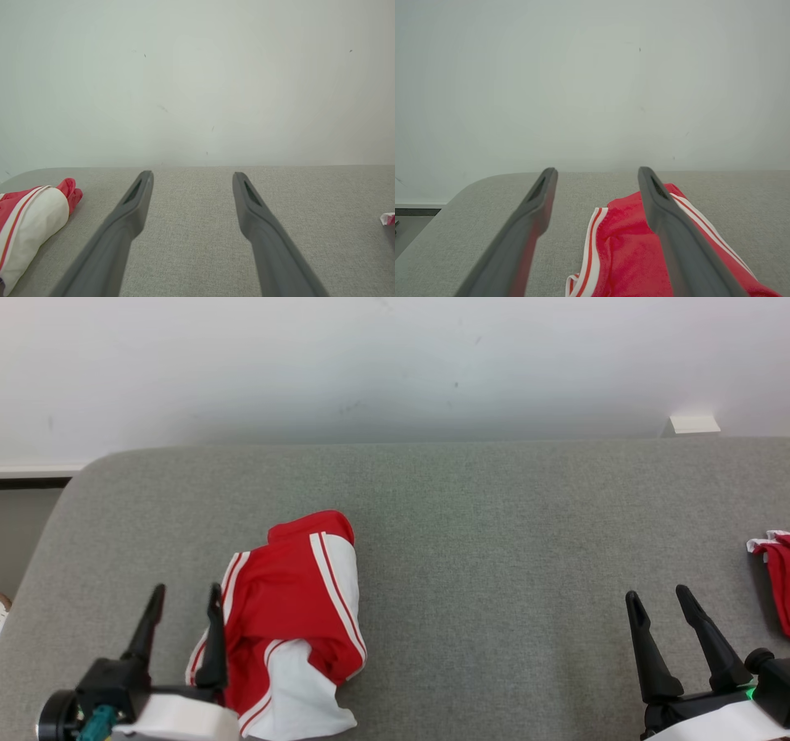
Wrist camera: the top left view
Can you tell me whether the spot at 89,174 or the spot at 343,164 is closer to the camera? Answer in a sentence. Answer: The nearer one is the spot at 89,174.
Say the depth of the spot at 182,88. Tell me briefly. Answer: Close to 63.9cm.
In terms of depth, which comes first from the camera: the spot at 394,53 or the garment at pixel 2,235? Tell me briefly. Answer: Closer: the garment at pixel 2,235
Depth-wise, which is further back, the spot at 152,221 or the spot at 285,136? Answer in a sentence. Answer: That's the spot at 285,136.
Please report the distance between the lens and the spot at 309,213. Answer in a sentence. Answer: I'd estimate 28.8cm.
Length of the straight line joining the spot at 89,174 and the garment at pixel 2,235? Tell me briefly. Answer: 26.8cm or so.
Distance of the spot at 182,88 relative to the spot at 152,221? Tell me briefly. Answer: ~44.8cm
